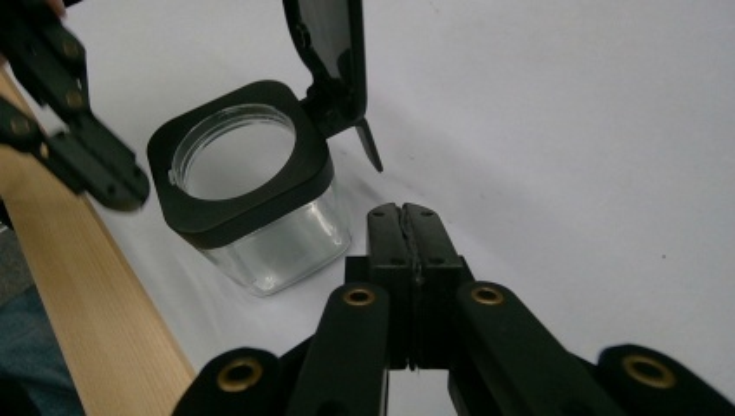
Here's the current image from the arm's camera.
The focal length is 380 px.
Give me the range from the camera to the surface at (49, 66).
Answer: Along the camera's viewing axis, the surface at (49, 66) is 153mm out.
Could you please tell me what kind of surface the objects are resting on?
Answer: A plain white surface
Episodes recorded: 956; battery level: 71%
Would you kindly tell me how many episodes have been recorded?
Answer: 956 episodes have been recorded.
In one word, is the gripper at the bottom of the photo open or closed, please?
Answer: Closed
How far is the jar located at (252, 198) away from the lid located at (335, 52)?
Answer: distance from the jar located at (252, 198) to the lid located at (335, 52) is roughly 66mm
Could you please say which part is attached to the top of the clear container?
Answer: A black rim with a flip-up lid
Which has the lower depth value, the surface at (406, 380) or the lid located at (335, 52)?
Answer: When the surface at (406, 380) and the lid located at (335, 52) are compared by distance to the camera, the closer is the lid located at (335, 52).
